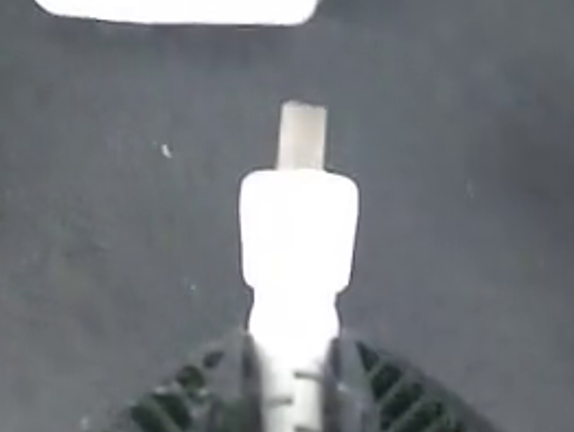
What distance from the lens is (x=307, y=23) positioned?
19.2 cm

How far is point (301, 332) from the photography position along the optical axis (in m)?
0.135

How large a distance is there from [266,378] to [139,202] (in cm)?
8.7

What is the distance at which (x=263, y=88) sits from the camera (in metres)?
0.198

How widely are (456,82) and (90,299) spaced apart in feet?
0.308

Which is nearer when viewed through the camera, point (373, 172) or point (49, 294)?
point (373, 172)

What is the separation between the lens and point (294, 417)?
131mm

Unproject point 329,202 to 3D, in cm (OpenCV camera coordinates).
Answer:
(0.6, -0.2, 13.2)

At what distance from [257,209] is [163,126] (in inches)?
2.95

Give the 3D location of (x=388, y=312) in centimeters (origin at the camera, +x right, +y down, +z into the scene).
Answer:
(2.3, 2.1, 21.9)

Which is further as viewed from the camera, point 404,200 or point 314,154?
point 404,200

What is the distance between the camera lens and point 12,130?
0.208 meters

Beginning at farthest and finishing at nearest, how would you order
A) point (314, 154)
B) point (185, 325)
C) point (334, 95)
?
1. point (185, 325)
2. point (334, 95)
3. point (314, 154)

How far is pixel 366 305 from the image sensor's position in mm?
218

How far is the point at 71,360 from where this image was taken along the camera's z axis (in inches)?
9.13

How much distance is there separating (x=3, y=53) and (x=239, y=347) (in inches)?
3.83

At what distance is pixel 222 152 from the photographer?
0.674ft

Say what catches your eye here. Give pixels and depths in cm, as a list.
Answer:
- white plug (299, 240): 13.2 cm
